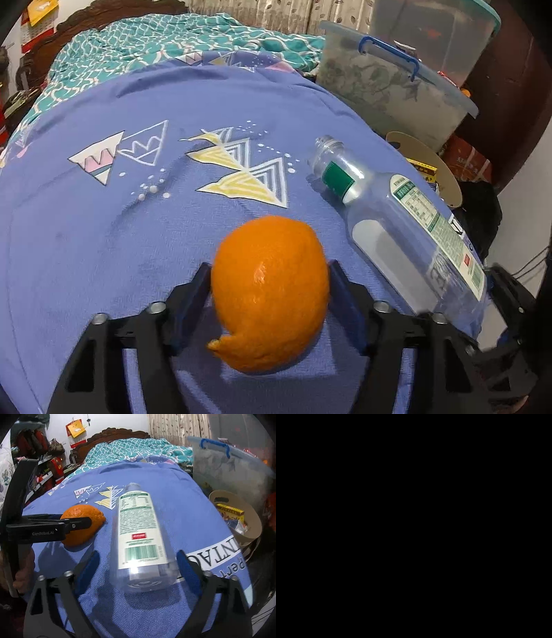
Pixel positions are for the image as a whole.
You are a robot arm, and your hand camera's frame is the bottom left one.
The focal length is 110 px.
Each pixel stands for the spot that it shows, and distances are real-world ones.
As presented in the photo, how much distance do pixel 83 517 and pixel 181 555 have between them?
14.7 cm

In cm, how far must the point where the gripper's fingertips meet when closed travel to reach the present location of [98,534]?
9.4

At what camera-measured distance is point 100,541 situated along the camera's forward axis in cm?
17.2

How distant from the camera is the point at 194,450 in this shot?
401 mm

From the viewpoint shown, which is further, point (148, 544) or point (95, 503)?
point (95, 503)

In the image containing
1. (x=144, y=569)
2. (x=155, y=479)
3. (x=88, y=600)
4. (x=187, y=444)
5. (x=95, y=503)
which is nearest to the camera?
(x=144, y=569)

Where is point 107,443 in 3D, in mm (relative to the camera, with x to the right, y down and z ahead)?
(-631, -1710, 1664)

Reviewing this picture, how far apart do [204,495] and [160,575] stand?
0.799ft

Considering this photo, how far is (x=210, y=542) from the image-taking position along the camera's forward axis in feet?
0.469

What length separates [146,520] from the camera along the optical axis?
0.114 m

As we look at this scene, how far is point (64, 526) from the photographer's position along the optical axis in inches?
4.13

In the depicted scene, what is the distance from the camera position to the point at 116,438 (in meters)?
1.662

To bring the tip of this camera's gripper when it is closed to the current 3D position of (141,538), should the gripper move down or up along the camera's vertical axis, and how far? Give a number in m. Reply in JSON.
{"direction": "up", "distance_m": 0.024}

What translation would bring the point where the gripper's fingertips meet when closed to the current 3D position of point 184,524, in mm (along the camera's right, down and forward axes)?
(82, -37, 48)

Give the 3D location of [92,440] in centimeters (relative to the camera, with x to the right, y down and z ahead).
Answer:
(-95.6, -179.0, 154.3)

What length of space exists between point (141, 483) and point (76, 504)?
0.706ft

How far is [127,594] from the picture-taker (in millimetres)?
109

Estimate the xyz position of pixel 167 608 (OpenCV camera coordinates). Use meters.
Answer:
(0.034, 0.096, 0.091)

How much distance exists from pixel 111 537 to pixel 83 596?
0.351 ft

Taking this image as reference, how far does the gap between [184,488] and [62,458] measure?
2.582 m

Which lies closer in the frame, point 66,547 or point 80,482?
point 66,547

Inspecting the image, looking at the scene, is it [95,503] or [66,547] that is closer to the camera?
[66,547]

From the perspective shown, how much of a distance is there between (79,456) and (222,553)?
8.443 feet

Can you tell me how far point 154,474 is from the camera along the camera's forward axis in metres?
0.365

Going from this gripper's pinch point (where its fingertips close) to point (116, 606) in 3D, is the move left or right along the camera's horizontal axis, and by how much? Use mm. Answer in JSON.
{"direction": "left", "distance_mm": 27}

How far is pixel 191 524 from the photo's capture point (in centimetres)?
17.4

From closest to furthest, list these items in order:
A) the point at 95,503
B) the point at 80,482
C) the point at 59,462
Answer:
the point at 95,503 → the point at 80,482 → the point at 59,462
